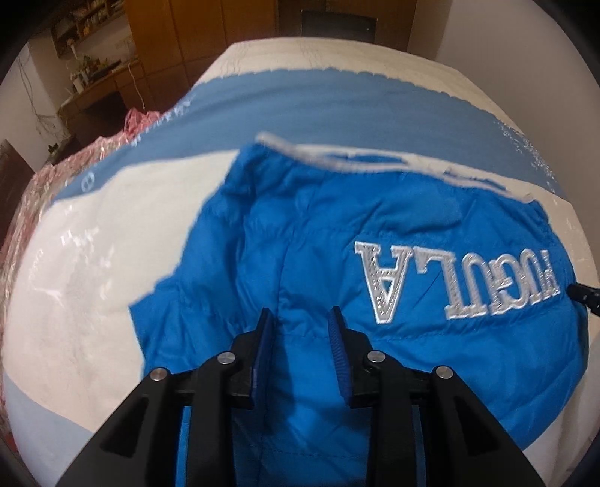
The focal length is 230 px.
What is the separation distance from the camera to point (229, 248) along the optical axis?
0.146 metres

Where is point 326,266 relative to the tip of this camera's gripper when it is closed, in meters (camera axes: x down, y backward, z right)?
(-0.026, -0.012, 0.016)

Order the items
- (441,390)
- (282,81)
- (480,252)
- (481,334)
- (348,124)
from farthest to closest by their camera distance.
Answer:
(282,81)
(348,124)
(480,252)
(481,334)
(441,390)

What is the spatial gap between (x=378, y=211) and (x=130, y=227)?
24.0 cm

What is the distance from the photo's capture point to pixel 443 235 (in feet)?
0.498

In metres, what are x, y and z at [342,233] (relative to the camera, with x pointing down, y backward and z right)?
(-0.013, -0.151, 0.027)

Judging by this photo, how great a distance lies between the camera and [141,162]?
23.9 centimetres

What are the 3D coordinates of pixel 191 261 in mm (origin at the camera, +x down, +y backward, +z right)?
(5, -137, -72)

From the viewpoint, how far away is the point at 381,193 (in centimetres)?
16.2

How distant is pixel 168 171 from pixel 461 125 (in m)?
0.492

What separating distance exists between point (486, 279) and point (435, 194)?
0.078 metres

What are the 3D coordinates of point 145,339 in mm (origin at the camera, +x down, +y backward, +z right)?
(58, -120, -105)

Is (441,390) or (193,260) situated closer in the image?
(441,390)

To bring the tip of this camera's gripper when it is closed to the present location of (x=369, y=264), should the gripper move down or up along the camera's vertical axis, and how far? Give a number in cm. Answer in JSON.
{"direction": "up", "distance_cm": 2.8}

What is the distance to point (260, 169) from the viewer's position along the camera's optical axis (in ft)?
0.538

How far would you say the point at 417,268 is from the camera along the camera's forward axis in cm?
13.8

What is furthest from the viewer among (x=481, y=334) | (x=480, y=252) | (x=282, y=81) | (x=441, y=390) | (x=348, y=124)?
(x=282, y=81)

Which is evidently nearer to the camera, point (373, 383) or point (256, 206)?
point (373, 383)

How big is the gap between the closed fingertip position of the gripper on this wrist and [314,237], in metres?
0.050

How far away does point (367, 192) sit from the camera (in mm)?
164

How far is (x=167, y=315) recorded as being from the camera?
0.128m

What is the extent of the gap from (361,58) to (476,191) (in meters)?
0.551

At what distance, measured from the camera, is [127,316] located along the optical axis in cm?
15.5

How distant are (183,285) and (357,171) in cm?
15.4

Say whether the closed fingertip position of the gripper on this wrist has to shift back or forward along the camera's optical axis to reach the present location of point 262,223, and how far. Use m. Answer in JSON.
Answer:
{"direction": "forward", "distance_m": 0.028}

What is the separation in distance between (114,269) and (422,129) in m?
0.436

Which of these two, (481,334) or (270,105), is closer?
(481,334)
